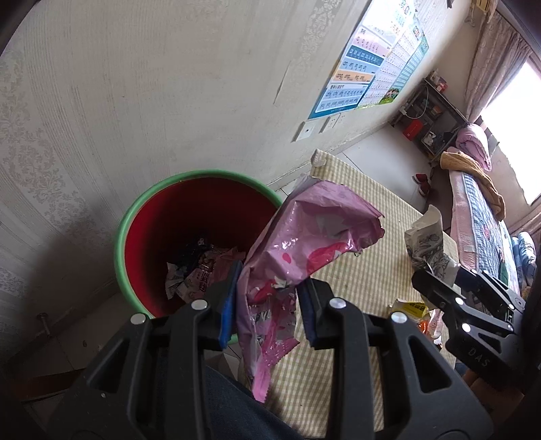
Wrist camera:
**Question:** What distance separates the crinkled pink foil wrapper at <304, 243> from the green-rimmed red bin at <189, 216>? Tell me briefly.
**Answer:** Just about 305 mm.

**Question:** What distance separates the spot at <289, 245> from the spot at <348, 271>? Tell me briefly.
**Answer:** Just about 253 mm.

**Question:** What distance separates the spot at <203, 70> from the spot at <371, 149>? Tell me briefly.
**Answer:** Just about 1511 mm.

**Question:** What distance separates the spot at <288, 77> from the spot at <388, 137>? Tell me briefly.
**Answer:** Just about 1783 mm.

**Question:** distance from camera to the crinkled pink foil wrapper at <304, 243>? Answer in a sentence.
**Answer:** The camera is 107 mm from the crinkled pink foil wrapper at <304, 243>.

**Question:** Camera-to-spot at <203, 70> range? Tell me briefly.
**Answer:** It's about 246 mm away.

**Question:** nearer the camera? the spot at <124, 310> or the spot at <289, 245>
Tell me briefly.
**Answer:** The spot at <289, 245>, by the look of it.

